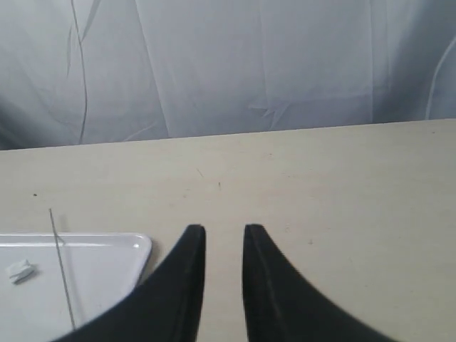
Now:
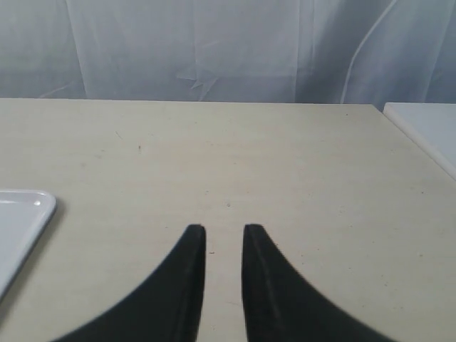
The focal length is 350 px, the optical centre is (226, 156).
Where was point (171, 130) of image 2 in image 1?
[247, 164]
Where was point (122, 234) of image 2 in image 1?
[210, 274]
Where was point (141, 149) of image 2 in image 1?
[221, 186]
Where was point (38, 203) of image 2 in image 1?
[137, 245]
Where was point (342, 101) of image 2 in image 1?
[427, 116]
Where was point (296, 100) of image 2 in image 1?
[374, 118]
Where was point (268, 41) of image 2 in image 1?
[340, 63]
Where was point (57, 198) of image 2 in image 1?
[152, 239]
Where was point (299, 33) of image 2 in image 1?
[372, 52]
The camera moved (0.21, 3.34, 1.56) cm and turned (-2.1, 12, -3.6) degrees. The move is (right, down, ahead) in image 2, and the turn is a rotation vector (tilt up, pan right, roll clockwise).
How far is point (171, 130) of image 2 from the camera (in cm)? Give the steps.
Match in image 1: (247, 164)
Lens distortion: small
Corrected for the turn = (247, 164) rotated by (2.1, -12, 3.6) degrees = (173, 150)
Disparity in y = 150 - 130 = 20 px
Pixels from centre = 150 - 156 = -6 px
Depth = (focal length * move down - pixels from centre * move ahead) / disparity = (350 * 3.34 - (-6) * 1.56) / 20 = (1169 - (-9.36)) / 20 = 1178.36 / 20 = 58.9 cm
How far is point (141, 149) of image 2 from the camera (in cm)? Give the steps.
Match in image 1: (221, 186)
Lens distortion: small
Corrected for the turn = (221, 186) rotated by (2.1, -12, 3.6) degrees = (145, 171)
Disparity in y = 171 - 149 = 22 px
Pixels from centre = 171 - 156 = 15 px
Depth = (focal length * move down - pixels from centre * move ahead) / disparity = (350 * 3.34 - 15 * 1.56) / 22 = (1169 - 23.4) / 22 = 1145.6 / 22 = 52.1 cm
